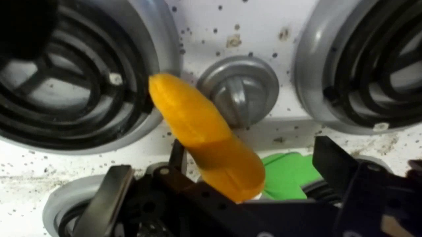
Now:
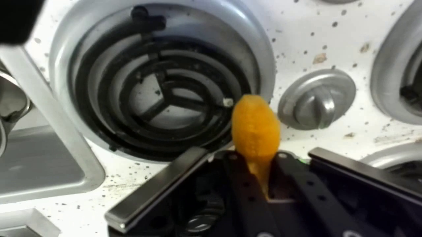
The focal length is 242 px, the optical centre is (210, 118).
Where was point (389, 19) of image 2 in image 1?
[308, 2]
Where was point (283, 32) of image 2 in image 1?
[183, 1]
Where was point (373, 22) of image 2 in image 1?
[290, 2]
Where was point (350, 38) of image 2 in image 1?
[266, 19]
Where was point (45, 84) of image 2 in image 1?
out of view
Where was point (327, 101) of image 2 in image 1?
[244, 94]
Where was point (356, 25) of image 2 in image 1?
[270, 3]
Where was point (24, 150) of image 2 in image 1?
out of view
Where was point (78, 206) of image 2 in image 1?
out of view
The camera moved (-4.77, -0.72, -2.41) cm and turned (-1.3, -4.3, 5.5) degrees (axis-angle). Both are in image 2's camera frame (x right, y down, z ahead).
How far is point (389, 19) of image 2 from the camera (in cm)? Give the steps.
Same point in image 1: (308, 2)
Lens distortion: small
With the camera's turn undone = (308, 2) rotated by (1.3, 4.3, -5.5) degrees = (319, -19)
Disparity in x = 319 − 389 = -70 px
Pixels from centre = 319 − 210 = 109 px
Depth = (focal length × move right − pixels from centre × move ahead) ÷ disparity = (242 × (-4.77) − 109 × (-2.41)) ÷ (-70) = (-1154.34 − (-262.69)) ÷ (-70) = -891.65 ÷ (-70) = 12.7 cm
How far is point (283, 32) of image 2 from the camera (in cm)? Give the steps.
Same point in image 1: (183, 1)
Lens distortion: small
With the camera's turn undone = (183, 1) rotated by (1.3, 4.3, -5.5) degrees = (190, -3)
Disparity in x = 190 − 283 = -93 px
Pixels from centre = 190 − 210 = -20 px
Depth = (focal length × move right − pixels from centre × move ahead) ÷ disparity = (242 × (-4.77) − (-20) × (-2.41)) ÷ (-93) = (-1154.34 − 48.2) ÷ (-93) = -1202.54 ÷ (-93) = 12.9 cm
